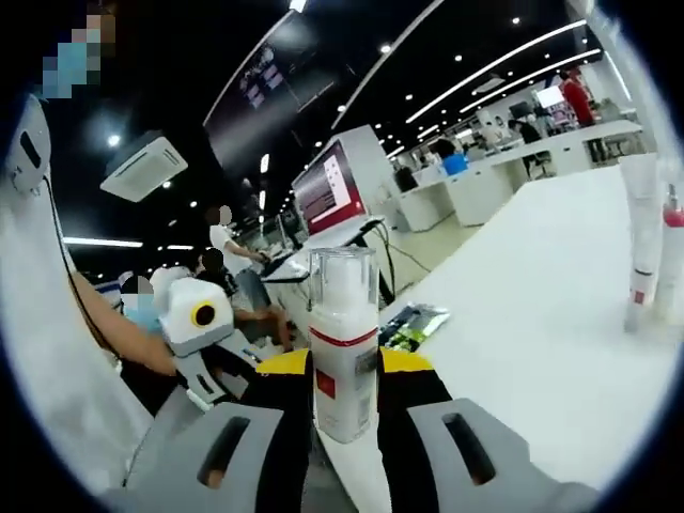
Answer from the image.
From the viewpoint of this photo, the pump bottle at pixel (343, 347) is 0.09 m away.
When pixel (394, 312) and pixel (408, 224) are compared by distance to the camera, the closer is pixel (394, 312).
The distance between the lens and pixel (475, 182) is 2.33 m.
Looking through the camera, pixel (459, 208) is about 2.73 m away.
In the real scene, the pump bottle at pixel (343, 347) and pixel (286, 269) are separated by 0.52 m, point to point.
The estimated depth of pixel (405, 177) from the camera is 3.52 m.
